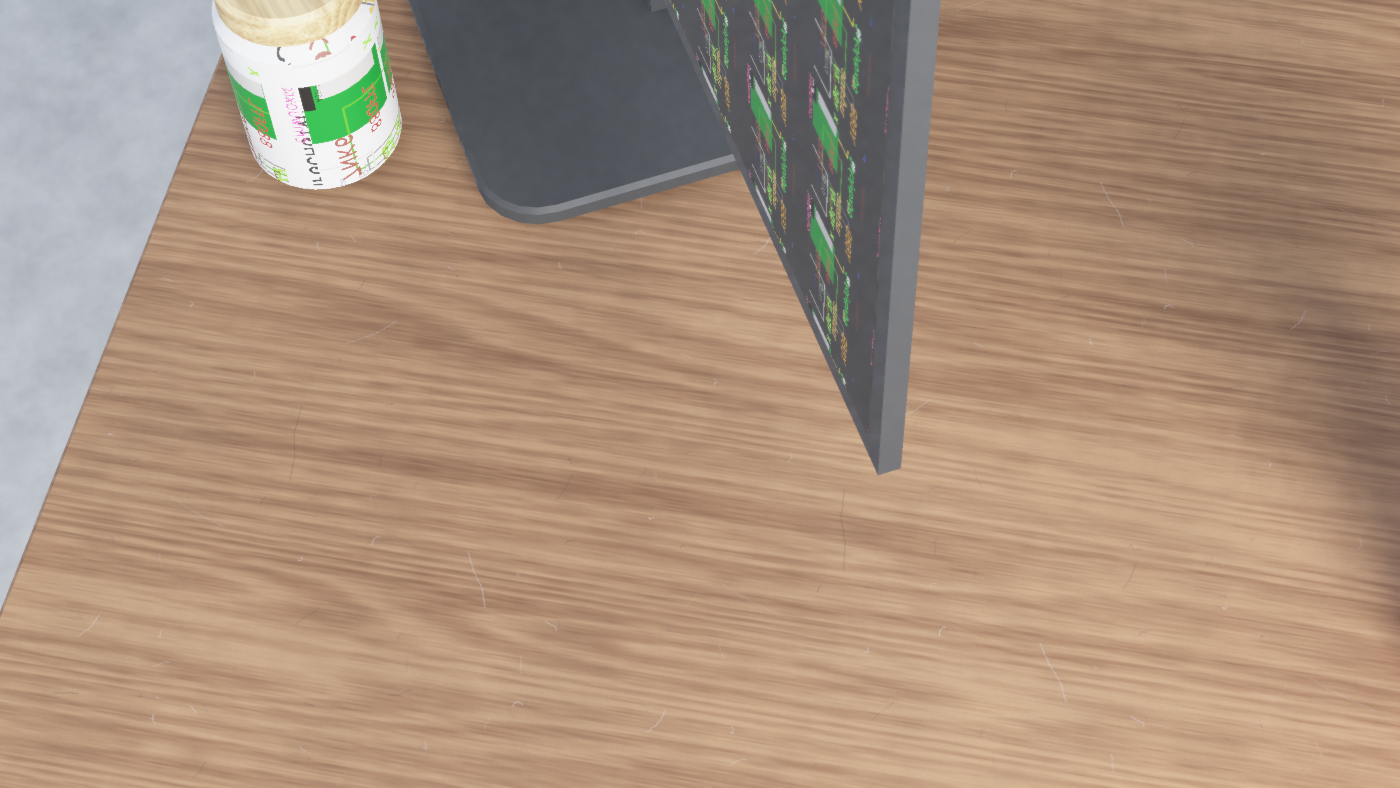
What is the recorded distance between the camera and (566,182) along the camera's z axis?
2.993 feet

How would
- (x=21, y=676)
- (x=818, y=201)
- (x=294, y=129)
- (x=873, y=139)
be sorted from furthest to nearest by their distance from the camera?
1. (x=294, y=129)
2. (x=21, y=676)
3. (x=818, y=201)
4. (x=873, y=139)

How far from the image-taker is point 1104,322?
0.88 meters

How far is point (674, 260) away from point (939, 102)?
13.0 centimetres

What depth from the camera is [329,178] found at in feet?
3.00

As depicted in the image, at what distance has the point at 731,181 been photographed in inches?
36.34

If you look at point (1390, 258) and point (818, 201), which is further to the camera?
point (1390, 258)

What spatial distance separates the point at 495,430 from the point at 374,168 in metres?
0.13

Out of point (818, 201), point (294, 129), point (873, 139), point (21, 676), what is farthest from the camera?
point (294, 129)

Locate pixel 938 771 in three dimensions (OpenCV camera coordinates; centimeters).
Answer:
(7.9, 12.6, 78.6)

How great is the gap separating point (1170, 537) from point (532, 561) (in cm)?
22.5

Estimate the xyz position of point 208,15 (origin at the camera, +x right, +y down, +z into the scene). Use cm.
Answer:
(-45.3, -34.9, 217.6)

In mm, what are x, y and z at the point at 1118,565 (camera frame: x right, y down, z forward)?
(146, 60, 826)

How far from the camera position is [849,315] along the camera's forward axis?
0.73m

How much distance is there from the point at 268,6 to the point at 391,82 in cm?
7.6

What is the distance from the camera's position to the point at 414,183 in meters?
0.93

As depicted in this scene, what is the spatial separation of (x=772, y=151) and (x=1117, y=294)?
184 millimetres

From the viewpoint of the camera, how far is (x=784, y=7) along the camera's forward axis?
0.70 meters

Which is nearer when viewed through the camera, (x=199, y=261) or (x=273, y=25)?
(x=273, y=25)

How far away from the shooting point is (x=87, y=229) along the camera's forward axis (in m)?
2.05

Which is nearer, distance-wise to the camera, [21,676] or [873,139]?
[873,139]

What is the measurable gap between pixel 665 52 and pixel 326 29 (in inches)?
6.05

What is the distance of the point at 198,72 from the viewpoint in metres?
2.14
